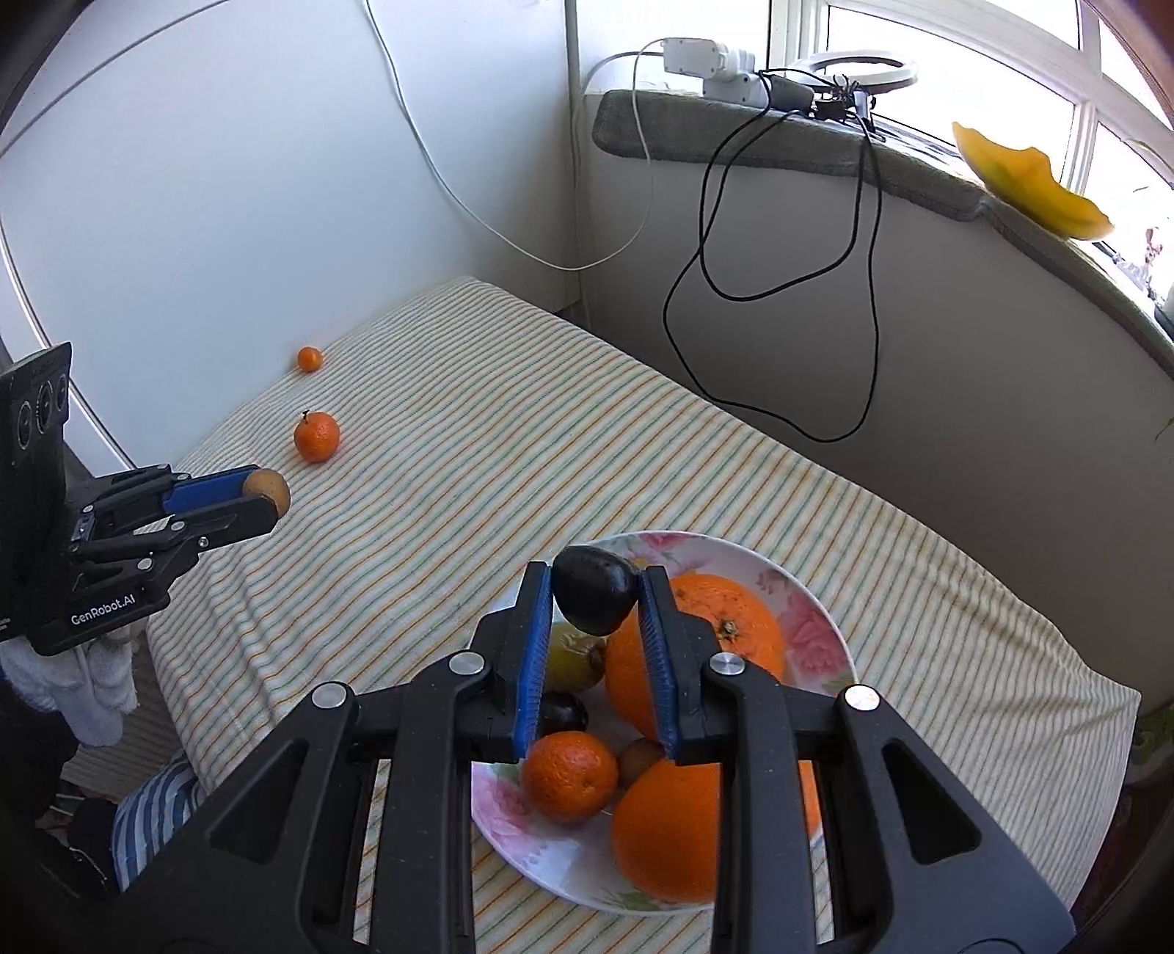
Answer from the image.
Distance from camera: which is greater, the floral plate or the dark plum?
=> the floral plate
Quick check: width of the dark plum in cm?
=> 2.4 centimetres
